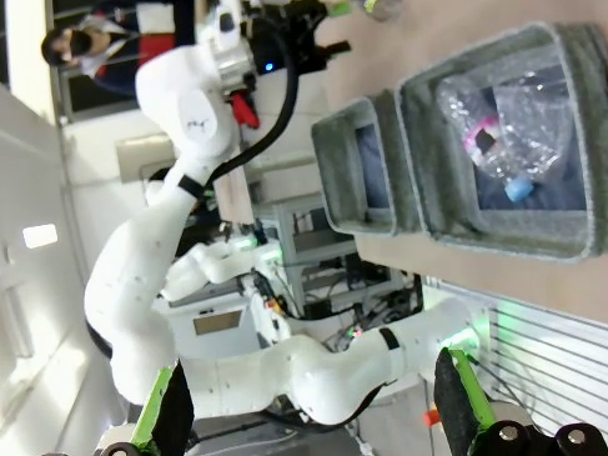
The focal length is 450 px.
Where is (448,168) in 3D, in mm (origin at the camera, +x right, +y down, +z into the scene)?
(201, -84, 612)

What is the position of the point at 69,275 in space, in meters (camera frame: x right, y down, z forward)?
(-2.551, 0.495, 4.517)

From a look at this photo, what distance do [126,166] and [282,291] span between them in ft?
13.56

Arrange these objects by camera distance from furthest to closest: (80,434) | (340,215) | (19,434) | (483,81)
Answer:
(80,434), (19,434), (340,215), (483,81)

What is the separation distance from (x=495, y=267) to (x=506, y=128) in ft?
0.73

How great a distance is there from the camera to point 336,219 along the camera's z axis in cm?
93.8

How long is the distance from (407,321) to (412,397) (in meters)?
2.35

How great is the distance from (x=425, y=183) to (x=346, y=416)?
44.2 cm

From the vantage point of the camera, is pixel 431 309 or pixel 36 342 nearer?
pixel 431 309

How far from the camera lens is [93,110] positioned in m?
5.56

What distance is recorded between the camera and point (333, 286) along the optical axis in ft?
8.55

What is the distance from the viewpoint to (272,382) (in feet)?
2.54

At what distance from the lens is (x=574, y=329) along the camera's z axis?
2.047 feet

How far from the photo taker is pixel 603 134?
34.3 cm

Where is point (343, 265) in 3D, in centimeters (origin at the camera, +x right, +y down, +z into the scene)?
(23.5, 21.9, 268.3)

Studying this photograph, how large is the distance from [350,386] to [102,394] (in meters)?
4.64

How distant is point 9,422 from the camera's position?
6.480 feet

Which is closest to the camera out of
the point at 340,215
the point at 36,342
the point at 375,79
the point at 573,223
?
the point at 573,223

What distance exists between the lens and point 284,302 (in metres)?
2.50

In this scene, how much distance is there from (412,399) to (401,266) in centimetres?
245.7

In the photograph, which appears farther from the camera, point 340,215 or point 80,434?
point 80,434

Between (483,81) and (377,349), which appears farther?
(377,349)

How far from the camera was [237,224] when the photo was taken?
272.6cm
